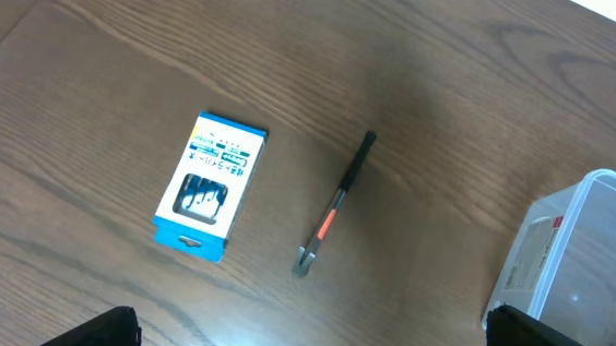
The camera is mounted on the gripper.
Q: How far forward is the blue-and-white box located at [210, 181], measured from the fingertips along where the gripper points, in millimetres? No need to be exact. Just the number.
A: 274
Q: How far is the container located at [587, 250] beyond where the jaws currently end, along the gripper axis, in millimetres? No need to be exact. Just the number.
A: 266
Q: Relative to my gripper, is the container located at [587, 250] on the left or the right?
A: right
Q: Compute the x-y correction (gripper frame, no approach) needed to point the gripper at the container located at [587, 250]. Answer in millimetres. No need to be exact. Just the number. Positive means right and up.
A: 314, -162
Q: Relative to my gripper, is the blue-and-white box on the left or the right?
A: left
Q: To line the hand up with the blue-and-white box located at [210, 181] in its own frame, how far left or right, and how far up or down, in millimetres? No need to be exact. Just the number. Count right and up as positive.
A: -111, -80
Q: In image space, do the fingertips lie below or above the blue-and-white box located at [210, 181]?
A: below
